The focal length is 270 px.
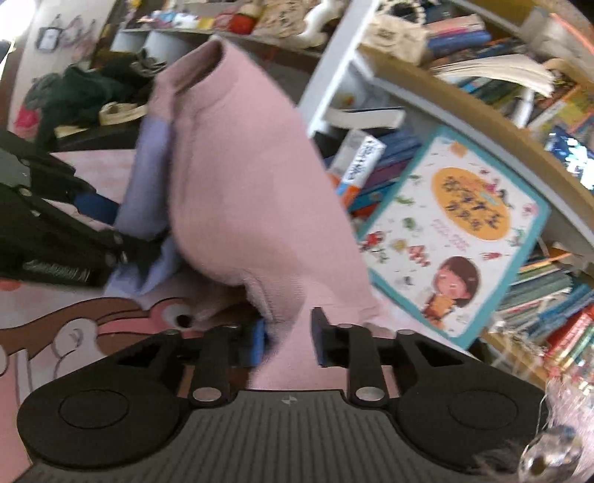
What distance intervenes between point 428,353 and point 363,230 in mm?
359

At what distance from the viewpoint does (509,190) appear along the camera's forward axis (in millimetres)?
329

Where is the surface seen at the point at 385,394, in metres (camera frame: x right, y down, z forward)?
(0.023, 0.034, 0.055)

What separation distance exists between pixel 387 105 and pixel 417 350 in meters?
0.703

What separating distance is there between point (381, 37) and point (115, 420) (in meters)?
0.535

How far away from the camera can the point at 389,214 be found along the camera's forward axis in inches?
16.02

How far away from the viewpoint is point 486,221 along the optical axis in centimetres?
34.3

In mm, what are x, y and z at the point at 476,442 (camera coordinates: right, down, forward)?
(36, 37, 33)

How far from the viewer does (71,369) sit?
11.9cm

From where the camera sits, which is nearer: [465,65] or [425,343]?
[425,343]

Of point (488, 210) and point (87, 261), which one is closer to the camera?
point (87, 261)

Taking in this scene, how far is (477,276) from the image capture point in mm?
340

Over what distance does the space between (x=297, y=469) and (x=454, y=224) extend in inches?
16.52

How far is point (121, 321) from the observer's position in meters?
0.170

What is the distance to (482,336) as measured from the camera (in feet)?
1.153

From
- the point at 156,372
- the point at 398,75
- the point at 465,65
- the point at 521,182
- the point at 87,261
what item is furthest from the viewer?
the point at 398,75

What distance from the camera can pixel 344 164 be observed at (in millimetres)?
442

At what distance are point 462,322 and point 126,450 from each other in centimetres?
42.4

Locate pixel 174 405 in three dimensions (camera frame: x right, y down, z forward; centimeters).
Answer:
(-2.4, 3.4, 4.9)

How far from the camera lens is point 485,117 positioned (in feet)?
1.038

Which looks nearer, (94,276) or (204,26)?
(94,276)

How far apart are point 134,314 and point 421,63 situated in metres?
0.550

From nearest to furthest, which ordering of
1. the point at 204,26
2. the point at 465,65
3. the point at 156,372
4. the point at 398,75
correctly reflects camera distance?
the point at 156,372 → the point at 465,65 → the point at 398,75 → the point at 204,26
